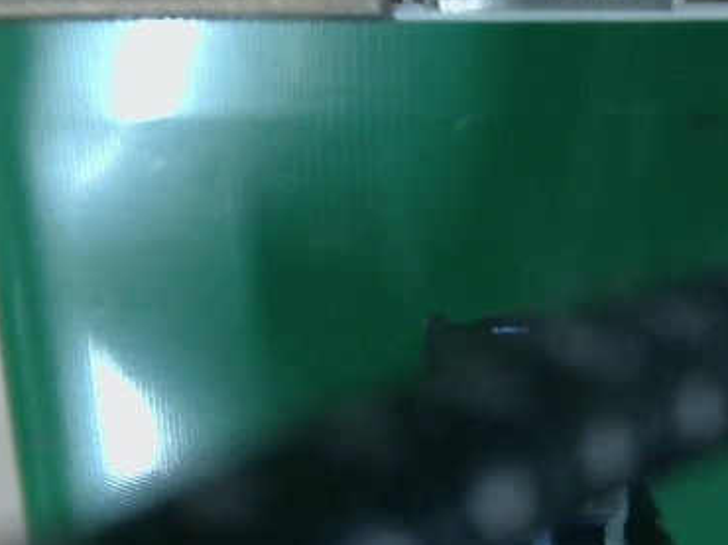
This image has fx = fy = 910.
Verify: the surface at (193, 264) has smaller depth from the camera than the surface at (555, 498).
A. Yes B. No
B
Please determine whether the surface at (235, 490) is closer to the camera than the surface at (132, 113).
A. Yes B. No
A
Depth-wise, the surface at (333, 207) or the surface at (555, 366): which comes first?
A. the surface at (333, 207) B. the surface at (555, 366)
B
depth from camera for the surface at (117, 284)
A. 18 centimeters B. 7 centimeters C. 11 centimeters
A
